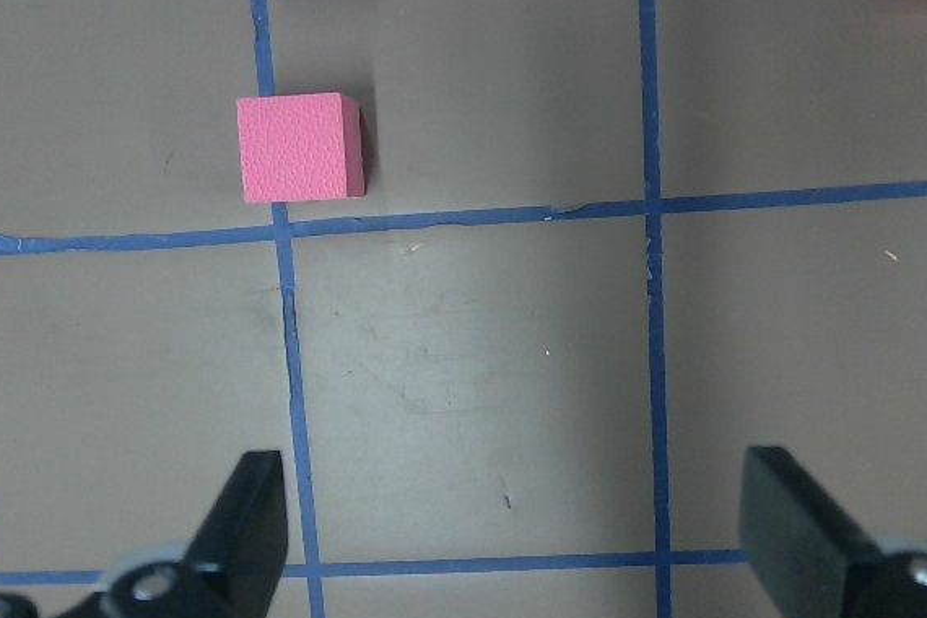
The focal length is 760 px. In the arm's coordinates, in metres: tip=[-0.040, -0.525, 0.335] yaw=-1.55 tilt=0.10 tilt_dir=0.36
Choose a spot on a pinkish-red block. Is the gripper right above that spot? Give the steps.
Pinkish-red block: at (300, 140)
Where the gripper would land: (506, 276)
Offset right in the image ≈ -0.116 m
Offset up in the image ≈ 0.086 m
Image right, in the arm's axes = (cos(yaw), sin(yaw)) = (cos(-1.55), sin(-1.55)) = (0.021, -1.000)
Image up, in the arm's axes = (-sin(yaw), cos(yaw)) = (1.000, 0.021)
Move = offset right · image right + offset up · image up = -0.116 · (0.021, -1.000) + 0.086 · (1.000, 0.021) = (0.084, 0.118) m
Goal = tip + move = (-0.040, -0.525) + (0.084, 0.118) = (0.044, -0.407) m
Distance to move = √(0.084² + 0.118²) = 0.145 m
Lined up (within 0.02 m)? 0.145 ≥ 0.02, so no
